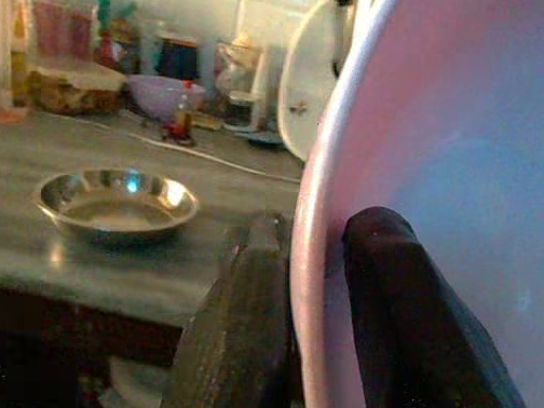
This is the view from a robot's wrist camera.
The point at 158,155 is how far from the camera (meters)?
0.625
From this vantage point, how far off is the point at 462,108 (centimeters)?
10.6
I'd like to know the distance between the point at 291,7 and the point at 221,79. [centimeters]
19.6
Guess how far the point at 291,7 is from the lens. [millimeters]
849
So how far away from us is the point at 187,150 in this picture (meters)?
0.667
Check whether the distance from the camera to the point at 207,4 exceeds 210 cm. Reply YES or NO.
NO
